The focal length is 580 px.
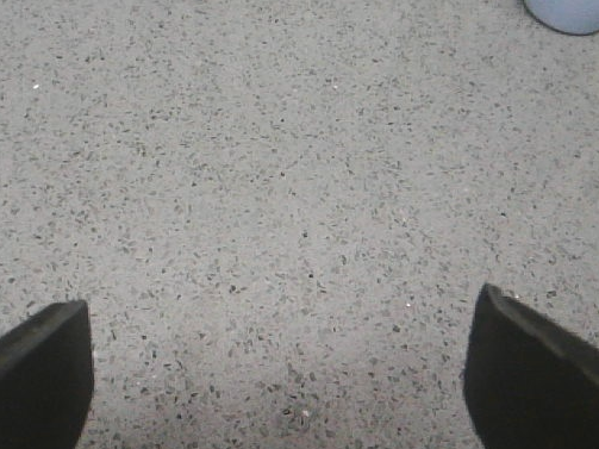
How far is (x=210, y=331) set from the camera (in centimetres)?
23.2

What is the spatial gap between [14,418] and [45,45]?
258 millimetres

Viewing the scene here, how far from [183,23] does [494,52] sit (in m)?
0.176

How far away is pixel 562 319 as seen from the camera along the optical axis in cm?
25.6

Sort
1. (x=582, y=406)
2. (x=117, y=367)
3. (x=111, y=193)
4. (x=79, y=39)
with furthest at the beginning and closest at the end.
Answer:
(x=79, y=39), (x=111, y=193), (x=117, y=367), (x=582, y=406)

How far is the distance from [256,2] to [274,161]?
112 millimetres

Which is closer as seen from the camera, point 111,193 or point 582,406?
point 582,406

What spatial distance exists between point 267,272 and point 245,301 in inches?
0.64

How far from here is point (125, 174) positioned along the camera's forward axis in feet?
0.860

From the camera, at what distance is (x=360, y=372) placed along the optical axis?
232 mm

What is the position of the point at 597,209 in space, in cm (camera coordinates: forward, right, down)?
(28.9, 14.3, -0.8)

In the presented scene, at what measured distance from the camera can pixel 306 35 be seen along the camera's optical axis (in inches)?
12.72

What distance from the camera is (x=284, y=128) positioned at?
0.288 metres

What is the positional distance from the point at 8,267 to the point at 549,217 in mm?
241

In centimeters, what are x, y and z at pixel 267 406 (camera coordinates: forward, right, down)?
(22.1, -1.2, 6.8)

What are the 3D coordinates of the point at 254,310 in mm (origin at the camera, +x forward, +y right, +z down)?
(239, -18, 35)

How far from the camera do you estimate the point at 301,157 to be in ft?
0.920

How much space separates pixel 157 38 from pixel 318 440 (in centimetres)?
21.5

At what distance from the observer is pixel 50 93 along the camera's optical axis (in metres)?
0.279

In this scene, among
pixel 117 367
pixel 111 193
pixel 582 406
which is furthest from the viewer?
pixel 111 193

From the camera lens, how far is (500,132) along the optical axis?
305 mm

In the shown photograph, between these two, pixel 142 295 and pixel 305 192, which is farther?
pixel 305 192

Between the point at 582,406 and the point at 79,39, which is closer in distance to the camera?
the point at 582,406
